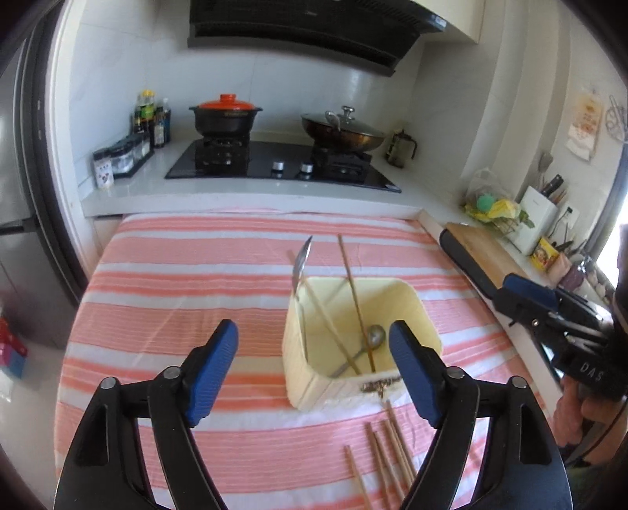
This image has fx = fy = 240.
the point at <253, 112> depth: 67.7 centimetres
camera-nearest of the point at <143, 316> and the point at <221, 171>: the point at <143, 316>
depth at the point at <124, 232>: 43.8 centimetres
